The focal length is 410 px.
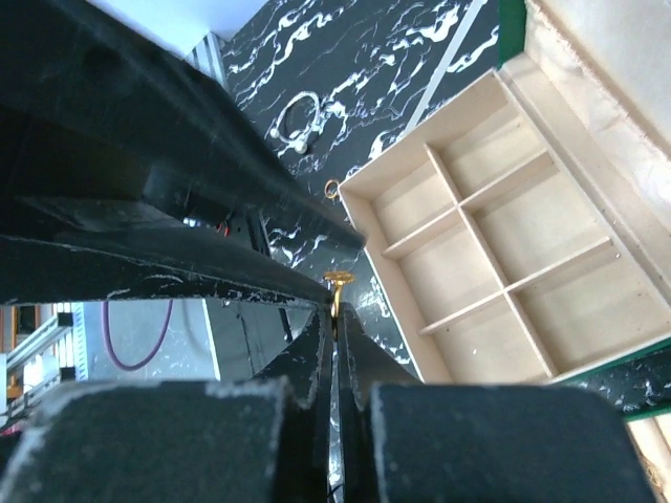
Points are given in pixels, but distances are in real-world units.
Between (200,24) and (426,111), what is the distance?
445 millimetres

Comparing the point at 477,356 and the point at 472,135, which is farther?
the point at 472,135

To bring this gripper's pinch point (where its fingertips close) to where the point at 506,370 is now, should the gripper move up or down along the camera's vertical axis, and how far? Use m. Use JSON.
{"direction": "down", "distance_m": 0.074}

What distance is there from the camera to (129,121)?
0.082 metres

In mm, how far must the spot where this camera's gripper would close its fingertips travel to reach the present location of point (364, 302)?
278

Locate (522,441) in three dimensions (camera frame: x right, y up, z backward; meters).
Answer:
(0.014, -0.014, -0.031)

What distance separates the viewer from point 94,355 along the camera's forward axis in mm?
716

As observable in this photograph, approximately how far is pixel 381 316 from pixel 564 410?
383 mm

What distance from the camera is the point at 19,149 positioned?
0.317 feet

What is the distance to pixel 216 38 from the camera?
660mm

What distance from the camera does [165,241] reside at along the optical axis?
0.355 ft

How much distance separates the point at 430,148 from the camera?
37.7 centimetres

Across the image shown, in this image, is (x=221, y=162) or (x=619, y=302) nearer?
(x=221, y=162)

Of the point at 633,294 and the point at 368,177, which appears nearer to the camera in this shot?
the point at 633,294

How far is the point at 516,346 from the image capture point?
1.088 ft

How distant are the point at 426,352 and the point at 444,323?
3.0 centimetres

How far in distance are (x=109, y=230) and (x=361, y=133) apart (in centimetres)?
39.2

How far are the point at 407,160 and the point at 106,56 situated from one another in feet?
1.095

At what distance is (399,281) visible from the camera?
384 mm

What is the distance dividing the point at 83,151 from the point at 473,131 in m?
0.338

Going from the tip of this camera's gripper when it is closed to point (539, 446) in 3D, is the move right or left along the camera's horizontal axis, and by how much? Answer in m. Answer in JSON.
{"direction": "right", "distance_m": 0.017}

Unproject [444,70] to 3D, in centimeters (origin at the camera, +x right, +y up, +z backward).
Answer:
(10.5, 18.7, -41.1)

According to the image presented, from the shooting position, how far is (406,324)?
343 mm

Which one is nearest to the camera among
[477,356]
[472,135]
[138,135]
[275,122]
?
[138,135]

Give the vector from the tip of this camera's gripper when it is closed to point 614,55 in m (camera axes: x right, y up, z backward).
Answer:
(0.148, 0.126, -0.067)

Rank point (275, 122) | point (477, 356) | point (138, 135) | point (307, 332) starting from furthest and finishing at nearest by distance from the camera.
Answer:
point (275, 122) → point (477, 356) → point (307, 332) → point (138, 135)

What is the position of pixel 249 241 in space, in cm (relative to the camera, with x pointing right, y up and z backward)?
(-11.5, 1.8, -52.1)
